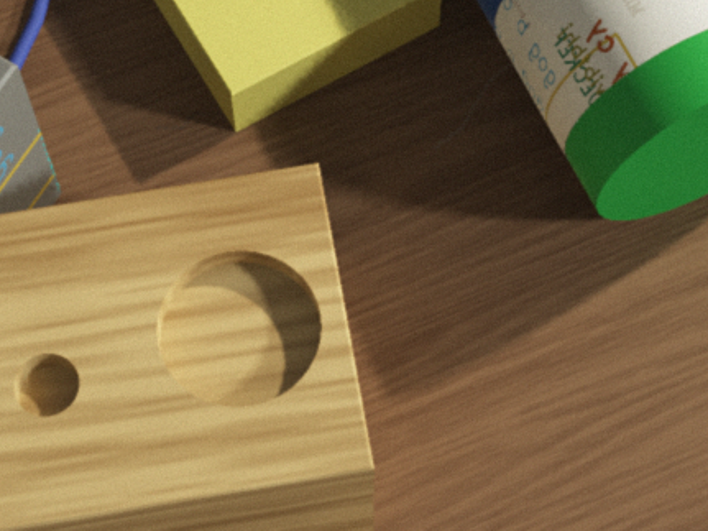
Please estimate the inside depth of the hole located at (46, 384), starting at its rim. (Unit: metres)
0.007 m

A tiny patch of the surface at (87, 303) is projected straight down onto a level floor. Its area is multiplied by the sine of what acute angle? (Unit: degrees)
90 degrees

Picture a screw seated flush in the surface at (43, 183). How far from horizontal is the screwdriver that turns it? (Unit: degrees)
0 degrees

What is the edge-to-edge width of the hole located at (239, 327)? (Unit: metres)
0.033 m

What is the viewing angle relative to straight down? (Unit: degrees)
22 degrees

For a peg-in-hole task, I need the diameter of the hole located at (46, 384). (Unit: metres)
0.013 m

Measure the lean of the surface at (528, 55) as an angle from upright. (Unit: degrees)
11 degrees

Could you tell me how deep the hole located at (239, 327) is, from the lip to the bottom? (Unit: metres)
0.007 m

